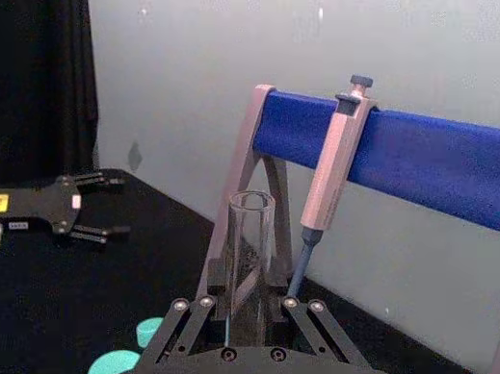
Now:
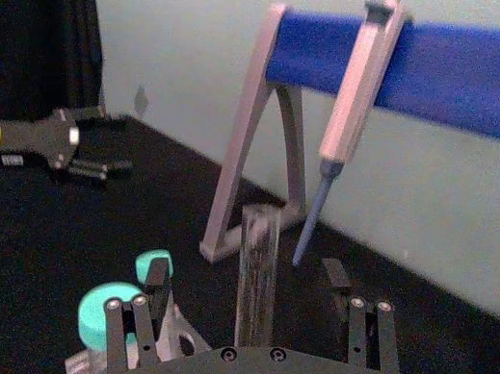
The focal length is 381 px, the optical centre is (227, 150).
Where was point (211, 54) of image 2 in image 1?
[203, 118]
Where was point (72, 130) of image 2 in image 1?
[75, 196]
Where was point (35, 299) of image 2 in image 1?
[34, 365]
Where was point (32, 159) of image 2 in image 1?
[36, 224]
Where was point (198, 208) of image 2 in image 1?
[191, 267]
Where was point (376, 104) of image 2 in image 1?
[348, 179]
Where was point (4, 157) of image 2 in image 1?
[11, 223]
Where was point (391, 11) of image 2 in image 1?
[358, 102]
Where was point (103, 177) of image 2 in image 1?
[103, 241]
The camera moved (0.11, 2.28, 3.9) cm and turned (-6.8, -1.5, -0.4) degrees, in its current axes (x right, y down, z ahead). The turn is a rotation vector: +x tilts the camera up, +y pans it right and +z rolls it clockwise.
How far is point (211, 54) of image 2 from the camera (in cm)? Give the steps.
In image 1: (203, 118)
Lens distortion: small
With the camera's turn undone = (203, 118) rotated by (6.8, 1.5, 0.4) degrees = (213, 72)
Shift in y = 72 - 54 = 18 px
Pixels from centre = 72 - 150 = -78 px
Depth = (focal length * move down - pixels from centre * move ahead) / shift = (381 * 2.28 - (-78) * 3.9) / 18 = (868.68 - (-304.2)) / 18 = 1172.88 / 18 = 65.2 cm
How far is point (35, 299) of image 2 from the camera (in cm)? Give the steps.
In image 1: (34, 365)
Lens distortion: small
With the camera's turn undone = (34, 365) rotated by (6.8, 1.5, 0.4) degrees = (55, 305)
Shift in x = 55 - 35 = 20 px
Pixels from centre = 55 - 227 = -172 px
Depth = (focal length * move right - pixels from centre * move ahead) / shift = (381 * 0.11 - (-172) * 3.9) / 20 = (41.91 - (-670.8)) / 20 = 712.71 / 20 = 35.6 cm
